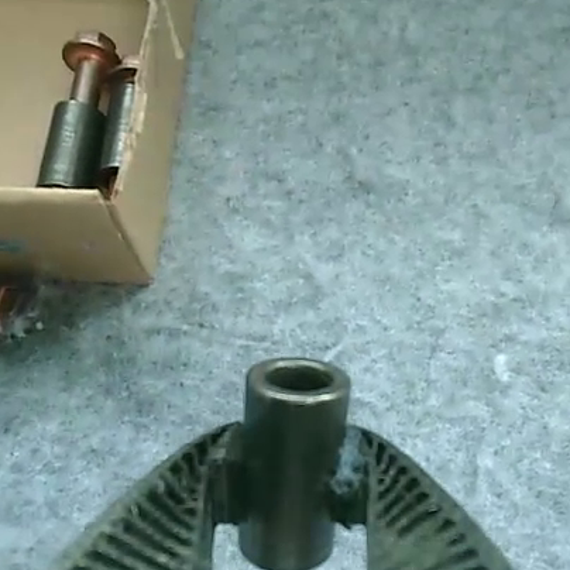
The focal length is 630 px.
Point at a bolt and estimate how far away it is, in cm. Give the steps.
Location: (89, 54)
Edges: (86, 31), (98, 102)
Size in pixels = sqrt((98 - 86)^2 + (102 - 31)^2) = 72 px
Real size ≈ 2.6 cm
Distance from the camera = focal length * real size / size in pixels = 630 * 2.6 / 72 = 22.8 cm
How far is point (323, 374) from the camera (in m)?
0.11
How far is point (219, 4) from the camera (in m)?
0.26
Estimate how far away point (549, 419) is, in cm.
19.9
